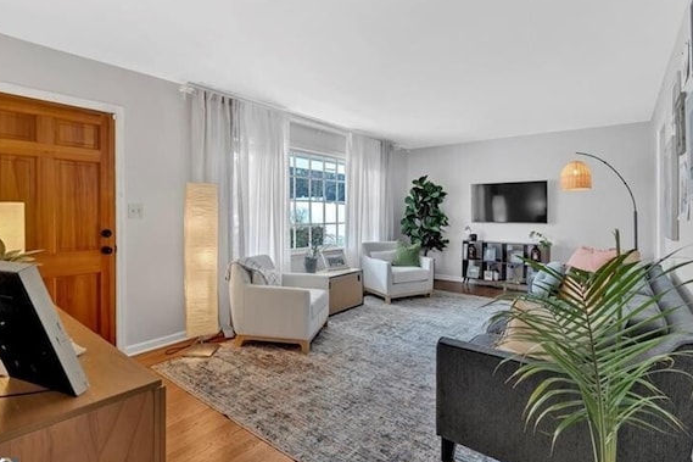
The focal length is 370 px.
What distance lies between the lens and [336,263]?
4.99 m

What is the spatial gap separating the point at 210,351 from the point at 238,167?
1.86m

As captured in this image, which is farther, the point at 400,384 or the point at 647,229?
the point at 647,229

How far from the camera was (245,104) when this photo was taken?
157 inches

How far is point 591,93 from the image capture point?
390cm

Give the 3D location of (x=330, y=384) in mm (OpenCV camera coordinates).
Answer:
(-117, 1092, 2682)

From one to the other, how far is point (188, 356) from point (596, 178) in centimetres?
574

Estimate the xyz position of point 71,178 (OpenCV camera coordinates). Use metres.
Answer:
(-2.20, -0.42, 2.89)

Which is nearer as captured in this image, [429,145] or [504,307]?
[504,307]

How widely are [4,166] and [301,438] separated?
2.73m

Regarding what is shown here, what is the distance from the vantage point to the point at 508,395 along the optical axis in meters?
1.62

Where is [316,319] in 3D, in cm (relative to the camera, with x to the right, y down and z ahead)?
(-29, 82, 347)

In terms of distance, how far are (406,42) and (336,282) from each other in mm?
2770

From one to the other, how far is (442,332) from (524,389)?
91.3 inches

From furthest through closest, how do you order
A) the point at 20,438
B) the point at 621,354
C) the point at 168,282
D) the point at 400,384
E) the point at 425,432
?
the point at 168,282, the point at 400,384, the point at 425,432, the point at 621,354, the point at 20,438

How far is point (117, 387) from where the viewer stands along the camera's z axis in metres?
0.98

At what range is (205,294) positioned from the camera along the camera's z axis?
3395 millimetres

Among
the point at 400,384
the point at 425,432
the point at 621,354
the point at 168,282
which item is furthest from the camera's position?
the point at 168,282

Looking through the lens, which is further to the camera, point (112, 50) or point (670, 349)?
point (112, 50)

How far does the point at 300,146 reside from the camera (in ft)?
16.6

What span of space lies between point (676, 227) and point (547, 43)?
159 centimetres

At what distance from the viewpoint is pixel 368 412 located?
91.5 inches

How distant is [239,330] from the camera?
133 inches
